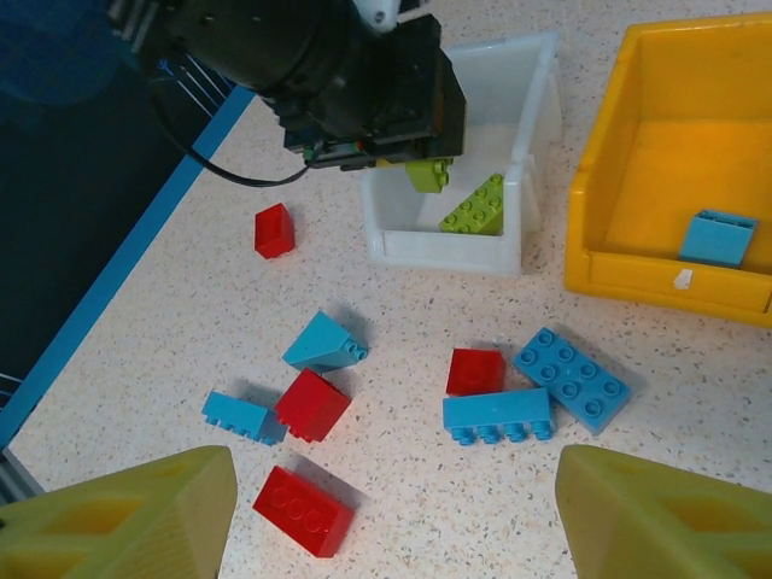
Suppose a robot labels objects in order along a horizontal pass, and the red lego located at (302, 509) gets a later label than the red cube located at (478, 370). Did it start at the left or right?
=> right
If the gripper's shell got scuffed by the red lego located at (302, 509), which side, right or left in the camera's view, would the scuff most likely be on?
=> left
If this image were rotated 180 degrees, which side of the gripper would the blue lego located at (577, 382) be on, right or left?
=> left
Measuring in pixels up from the bottom edge of the photo, is the red lego located at (302, 509) at a greater height than the red cube located at (478, 370)?
=> no
To measure how far the red cube located at (478, 370) is from the gripper, holding the tape's zero end at the gripper, which way would the tape run as seen from the camera, left or right?
=> right
